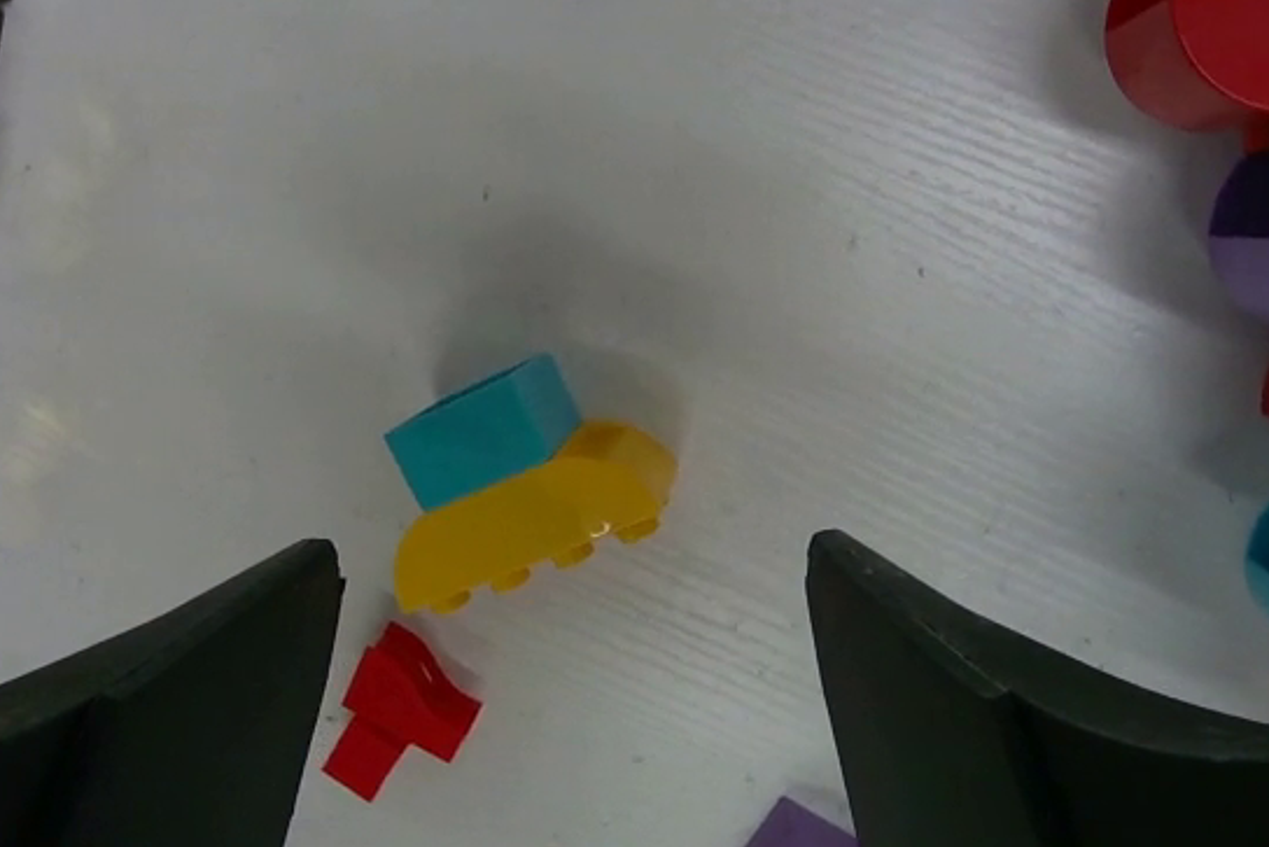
Q1. Turn the picture upside down. Is the red round brick @ (1230, 19) now to the left or right of the small red brick @ (402, 710)?
A1. left

Q2. Should I tell a person facing the camera to turn to their left from the small red brick @ (402, 710) to find the red round brick @ (1230, 19)?
A2. yes

Q3. With fake shallow focus locked on the nearest part of the scene, which of the red round brick @ (1230, 19) or the small red brick @ (402, 710) would look softer?
A3. the small red brick

